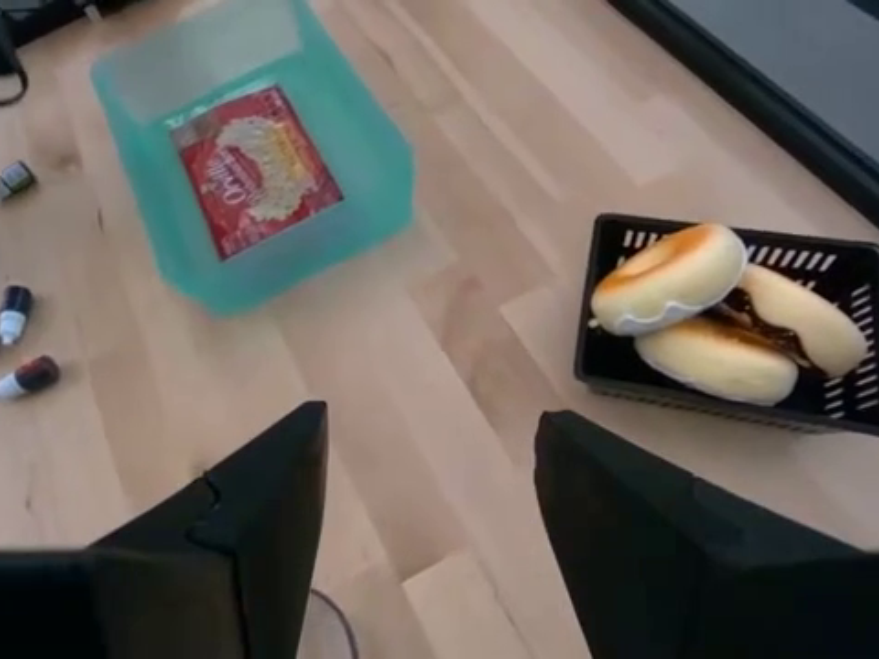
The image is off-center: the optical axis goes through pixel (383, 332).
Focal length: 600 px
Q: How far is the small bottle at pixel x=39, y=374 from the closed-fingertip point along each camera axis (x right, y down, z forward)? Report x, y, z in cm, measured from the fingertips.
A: -25.7, 1.7, 32.0
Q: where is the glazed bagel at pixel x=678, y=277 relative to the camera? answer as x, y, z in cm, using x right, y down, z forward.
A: 15.2, -2.4, 30.1
